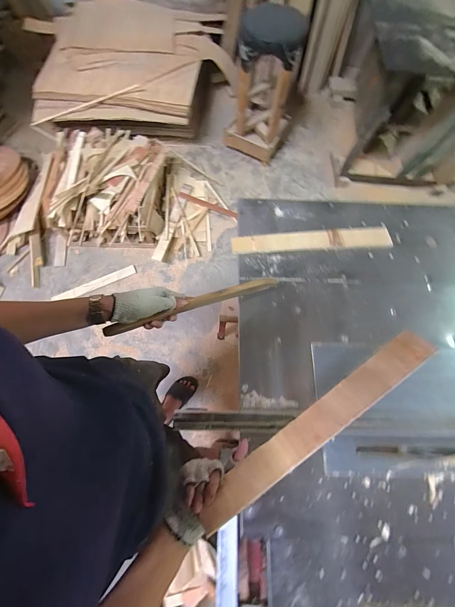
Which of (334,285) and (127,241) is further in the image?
(127,241)

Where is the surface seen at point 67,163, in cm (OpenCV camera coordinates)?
(-88.4, -77.5, 137.3)

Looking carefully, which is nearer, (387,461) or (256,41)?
(387,461)

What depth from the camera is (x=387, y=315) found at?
2.445 ft

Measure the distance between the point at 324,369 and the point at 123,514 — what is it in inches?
20.83

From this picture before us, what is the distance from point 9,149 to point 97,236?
882 millimetres

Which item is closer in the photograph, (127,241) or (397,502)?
(397,502)

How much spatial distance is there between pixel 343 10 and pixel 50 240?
2.21 m

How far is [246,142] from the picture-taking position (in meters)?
1.58

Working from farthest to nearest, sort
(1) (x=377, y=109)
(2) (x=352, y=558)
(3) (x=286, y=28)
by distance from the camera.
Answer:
1. (1) (x=377, y=109)
2. (3) (x=286, y=28)
3. (2) (x=352, y=558)

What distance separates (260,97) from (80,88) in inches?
44.49

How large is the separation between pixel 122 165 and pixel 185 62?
810mm

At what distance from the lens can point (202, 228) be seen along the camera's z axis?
154.6 centimetres

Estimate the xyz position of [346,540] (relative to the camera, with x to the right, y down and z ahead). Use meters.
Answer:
(0.243, 0.484, 0.602)

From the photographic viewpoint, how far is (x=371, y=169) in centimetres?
147.9

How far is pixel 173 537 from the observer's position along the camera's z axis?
430 millimetres

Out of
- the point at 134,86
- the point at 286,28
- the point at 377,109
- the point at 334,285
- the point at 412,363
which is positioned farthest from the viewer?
the point at 134,86

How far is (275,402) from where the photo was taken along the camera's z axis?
66.9 cm

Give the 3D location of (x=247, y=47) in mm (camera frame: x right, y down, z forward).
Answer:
(89, -1143, 1101)

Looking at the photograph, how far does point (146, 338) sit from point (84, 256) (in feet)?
2.01

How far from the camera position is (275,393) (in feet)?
2.24

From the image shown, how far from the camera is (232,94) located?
1.75 meters

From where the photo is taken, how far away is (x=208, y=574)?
956mm
